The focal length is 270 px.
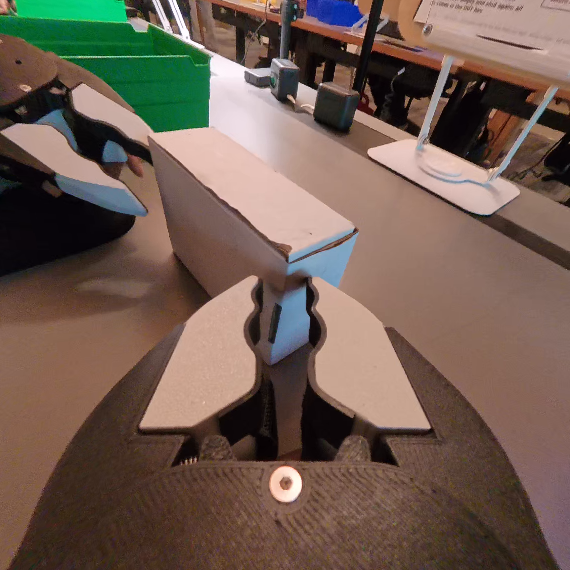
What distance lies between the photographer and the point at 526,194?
461mm

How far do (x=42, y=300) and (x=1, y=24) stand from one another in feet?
1.45

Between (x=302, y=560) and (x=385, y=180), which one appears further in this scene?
(x=385, y=180)

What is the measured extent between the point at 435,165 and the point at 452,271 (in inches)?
10.30

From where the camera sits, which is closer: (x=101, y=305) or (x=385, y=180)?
(x=101, y=305)

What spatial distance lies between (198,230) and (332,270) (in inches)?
3.90

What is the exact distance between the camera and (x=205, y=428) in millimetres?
62

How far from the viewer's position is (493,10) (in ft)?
1.12

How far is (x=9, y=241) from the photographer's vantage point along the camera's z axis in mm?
230

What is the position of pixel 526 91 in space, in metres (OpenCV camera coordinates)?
(1.098, -0.870, 1.272)

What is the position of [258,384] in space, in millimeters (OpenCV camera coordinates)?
(-7, 27, 72)

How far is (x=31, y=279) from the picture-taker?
22.7 cm

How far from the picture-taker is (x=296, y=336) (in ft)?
0.61

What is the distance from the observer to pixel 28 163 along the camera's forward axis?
0.587 ft

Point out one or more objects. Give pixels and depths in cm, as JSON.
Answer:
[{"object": "box", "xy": [242, 199], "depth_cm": 15.2}, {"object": "green bin", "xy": [159, 76], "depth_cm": 36.2}, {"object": "white sign stand", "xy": [452, 174], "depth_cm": 45.2}]

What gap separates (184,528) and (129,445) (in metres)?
0.02

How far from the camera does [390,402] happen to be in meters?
0.07

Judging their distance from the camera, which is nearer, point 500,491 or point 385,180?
point 500,491
